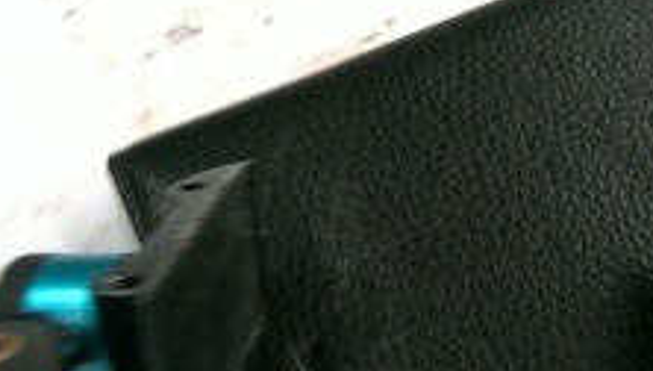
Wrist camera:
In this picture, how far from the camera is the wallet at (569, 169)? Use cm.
11.1
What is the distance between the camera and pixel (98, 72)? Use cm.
16.4
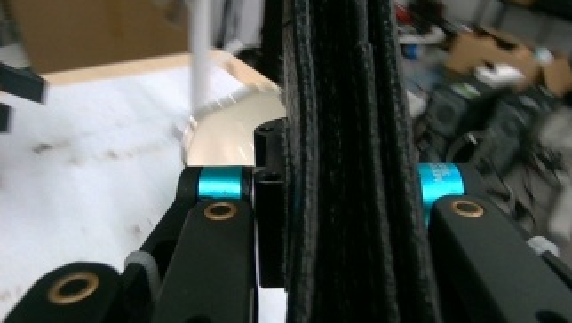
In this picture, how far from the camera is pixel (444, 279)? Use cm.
6.8
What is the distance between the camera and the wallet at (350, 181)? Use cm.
6.9
